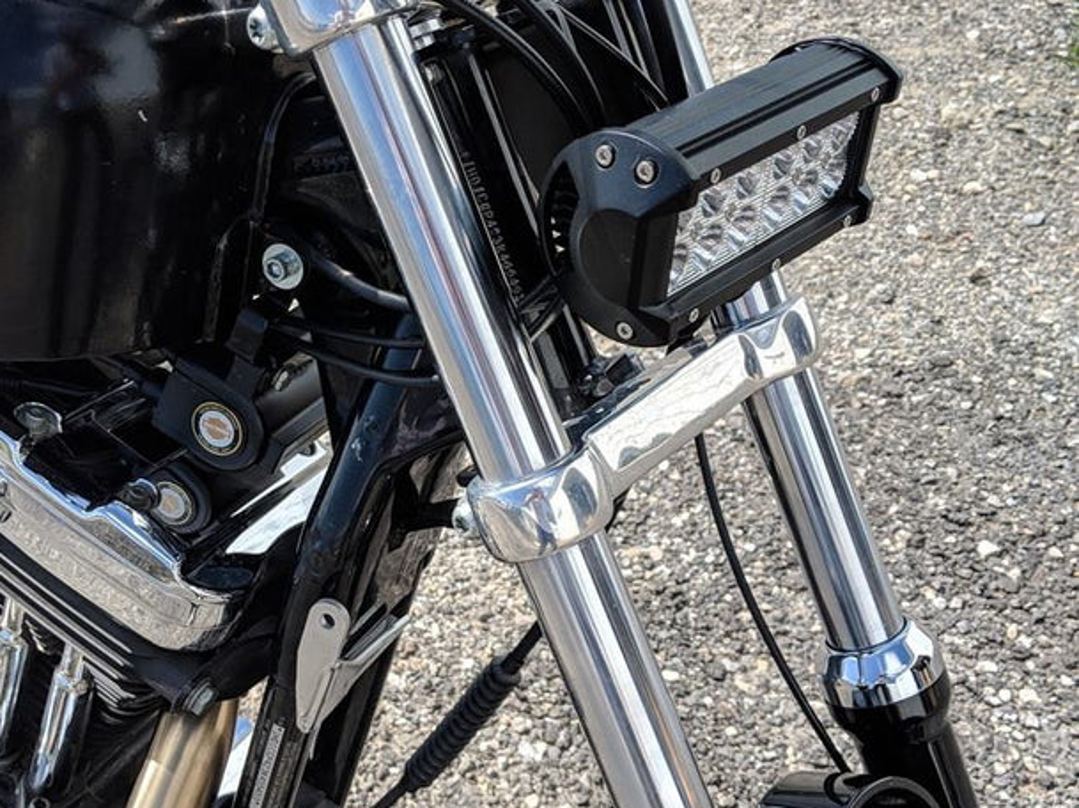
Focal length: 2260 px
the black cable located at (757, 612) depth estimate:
1.30 m
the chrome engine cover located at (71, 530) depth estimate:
1.25 m
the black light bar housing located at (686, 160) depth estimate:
0.93 m
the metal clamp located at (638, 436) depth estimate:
1.01 m
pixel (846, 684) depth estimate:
1.18 m
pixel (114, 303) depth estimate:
1.14 m
